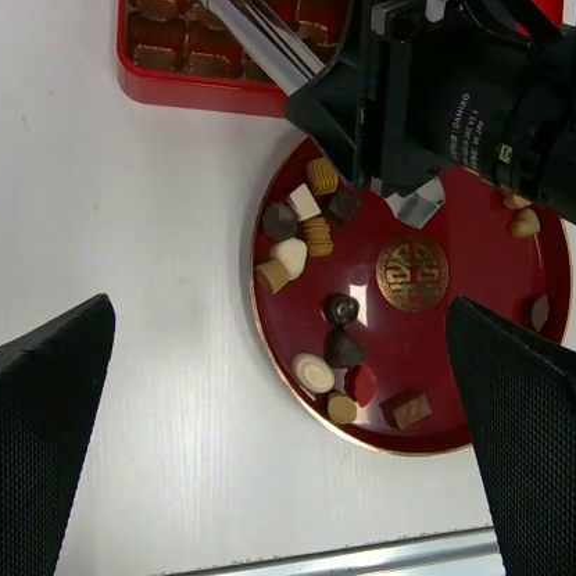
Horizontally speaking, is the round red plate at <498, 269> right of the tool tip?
Yes.
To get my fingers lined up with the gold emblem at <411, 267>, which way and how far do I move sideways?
Right by 4.3 inches.
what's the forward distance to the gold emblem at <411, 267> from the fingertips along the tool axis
8.2 inches.
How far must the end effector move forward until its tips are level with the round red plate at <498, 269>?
8.7 inches.
